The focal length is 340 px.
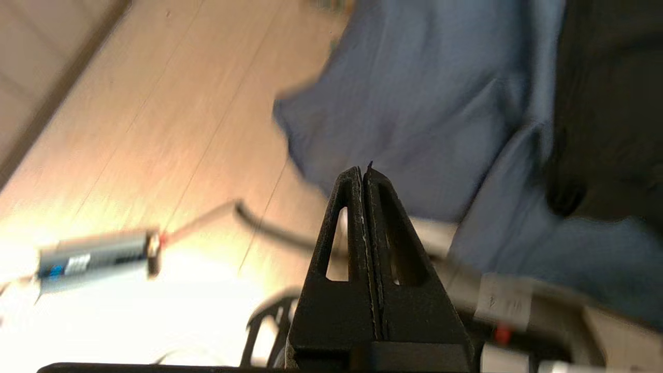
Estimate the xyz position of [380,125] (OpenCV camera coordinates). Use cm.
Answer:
(5.1, -7.1, 35.6)

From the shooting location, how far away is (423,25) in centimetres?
33.0

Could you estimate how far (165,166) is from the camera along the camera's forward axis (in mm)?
1021

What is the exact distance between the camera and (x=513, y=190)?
1.111 feet

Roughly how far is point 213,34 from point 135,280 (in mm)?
801

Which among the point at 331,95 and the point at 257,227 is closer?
the point at 331,95

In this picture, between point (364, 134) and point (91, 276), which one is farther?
point (91, 276)

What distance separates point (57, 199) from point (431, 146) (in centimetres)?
110.5

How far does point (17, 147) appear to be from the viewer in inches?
38.09

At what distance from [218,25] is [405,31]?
98.3cm

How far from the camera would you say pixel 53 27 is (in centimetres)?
90.4

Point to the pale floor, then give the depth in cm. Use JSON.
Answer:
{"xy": [155, 130], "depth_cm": 104.0}

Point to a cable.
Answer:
(269, 227)

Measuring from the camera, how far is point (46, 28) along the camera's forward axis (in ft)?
2.916

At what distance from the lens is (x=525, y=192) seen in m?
0.337

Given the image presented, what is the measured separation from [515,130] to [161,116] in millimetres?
1031

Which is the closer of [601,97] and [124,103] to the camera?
[601,97]

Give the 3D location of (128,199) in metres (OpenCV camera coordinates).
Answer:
(-0.600, 0.020, 0.993)

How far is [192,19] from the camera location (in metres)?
1.112
